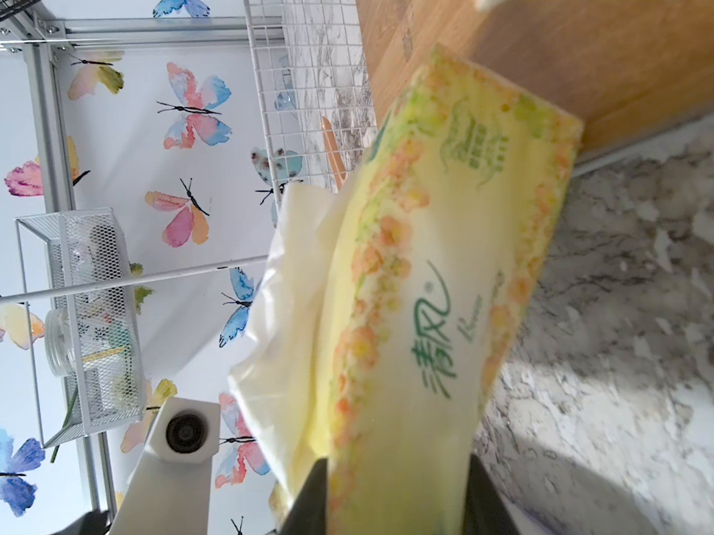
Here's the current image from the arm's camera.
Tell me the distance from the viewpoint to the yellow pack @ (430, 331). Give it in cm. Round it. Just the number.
8
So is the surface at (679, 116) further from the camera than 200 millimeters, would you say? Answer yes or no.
no
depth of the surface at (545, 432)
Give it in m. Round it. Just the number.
0.17
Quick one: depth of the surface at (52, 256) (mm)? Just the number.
638
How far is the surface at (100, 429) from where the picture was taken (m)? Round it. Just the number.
0.52
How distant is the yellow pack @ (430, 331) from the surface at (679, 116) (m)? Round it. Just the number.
0.07
